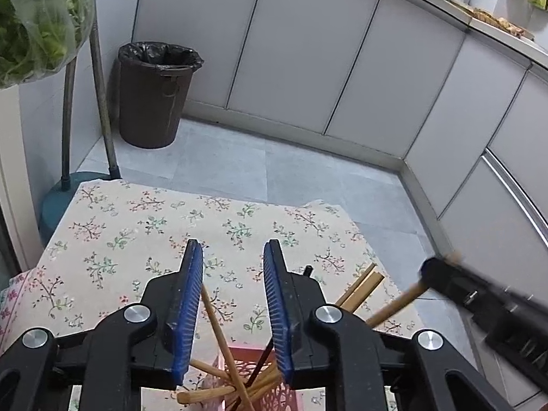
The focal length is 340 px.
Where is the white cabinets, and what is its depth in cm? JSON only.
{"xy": [312, 30], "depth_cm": 109.0}
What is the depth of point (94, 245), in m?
0.440
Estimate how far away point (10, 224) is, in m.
0.372
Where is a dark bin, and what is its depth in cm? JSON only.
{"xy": [155, 93], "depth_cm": 98.6}
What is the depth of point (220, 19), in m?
1.086
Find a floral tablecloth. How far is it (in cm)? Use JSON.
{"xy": [136, 236], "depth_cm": 47.1}
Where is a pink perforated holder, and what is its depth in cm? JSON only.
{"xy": [262, 408], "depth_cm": 30.8}
